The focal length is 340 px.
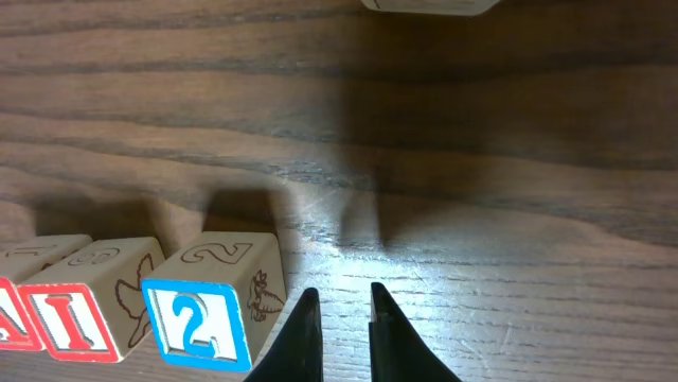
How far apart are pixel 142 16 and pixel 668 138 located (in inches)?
5.71

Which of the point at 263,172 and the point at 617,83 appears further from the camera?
the point at 263,172

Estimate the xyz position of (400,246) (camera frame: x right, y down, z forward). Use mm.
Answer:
(20, 18, 108)

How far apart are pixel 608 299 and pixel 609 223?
2.5cm

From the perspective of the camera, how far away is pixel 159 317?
3.79 inches

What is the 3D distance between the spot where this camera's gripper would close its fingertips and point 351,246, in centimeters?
2.4

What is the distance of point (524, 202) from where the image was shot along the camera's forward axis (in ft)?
0.31

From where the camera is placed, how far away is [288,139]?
0.10 m

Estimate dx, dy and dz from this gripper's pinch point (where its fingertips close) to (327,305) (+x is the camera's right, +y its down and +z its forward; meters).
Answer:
(-0.003, 0.006, 0.026)

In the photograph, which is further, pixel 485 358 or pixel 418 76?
pixel 485 358

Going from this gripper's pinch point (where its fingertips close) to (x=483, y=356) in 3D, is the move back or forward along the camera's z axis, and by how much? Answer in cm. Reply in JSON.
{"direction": "forward", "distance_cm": 2.0}

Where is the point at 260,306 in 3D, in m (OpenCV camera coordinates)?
(-0.023, 0.035, 0.102)

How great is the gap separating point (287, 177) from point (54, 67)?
86 millimetres

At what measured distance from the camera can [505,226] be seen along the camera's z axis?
3.89 inches

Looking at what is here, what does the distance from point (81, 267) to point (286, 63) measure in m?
0.09

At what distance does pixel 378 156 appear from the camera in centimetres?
10.0

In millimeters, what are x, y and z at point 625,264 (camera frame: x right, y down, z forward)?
(81, 21, 95)

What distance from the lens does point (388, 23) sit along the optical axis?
0.09 meters

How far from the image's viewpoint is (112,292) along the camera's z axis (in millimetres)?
107

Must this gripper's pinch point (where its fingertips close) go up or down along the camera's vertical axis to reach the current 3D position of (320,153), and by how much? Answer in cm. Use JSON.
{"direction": "up", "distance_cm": 4.6}

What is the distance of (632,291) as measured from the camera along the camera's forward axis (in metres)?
0.10

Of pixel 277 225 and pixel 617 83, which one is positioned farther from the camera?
pixel 277 225

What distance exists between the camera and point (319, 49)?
0.09 m

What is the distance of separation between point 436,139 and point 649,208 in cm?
5.8

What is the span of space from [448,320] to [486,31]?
0.09 m
